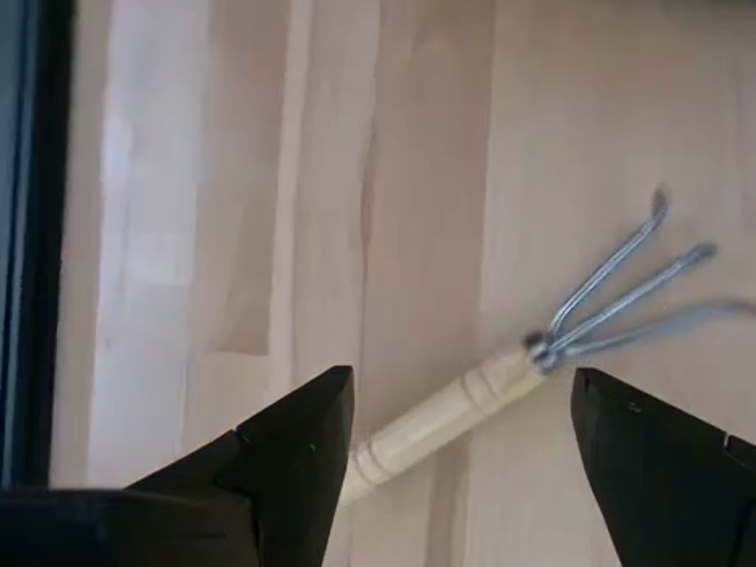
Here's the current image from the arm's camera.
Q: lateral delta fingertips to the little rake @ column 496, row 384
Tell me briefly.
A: Probably 0.7 inches right.
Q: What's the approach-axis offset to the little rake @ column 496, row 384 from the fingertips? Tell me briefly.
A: The little rake @ column 496, row 384 is 2.4 inches ahead.
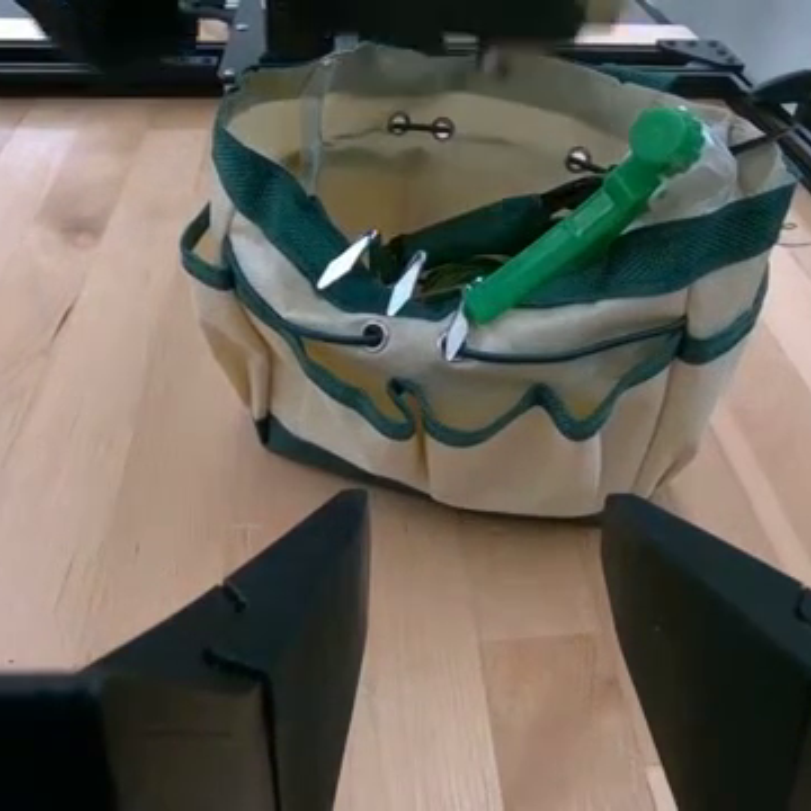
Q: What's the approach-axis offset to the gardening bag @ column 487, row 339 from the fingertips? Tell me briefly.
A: The gardening bag @ column 487, row 339 is 4.3 inches ahead.
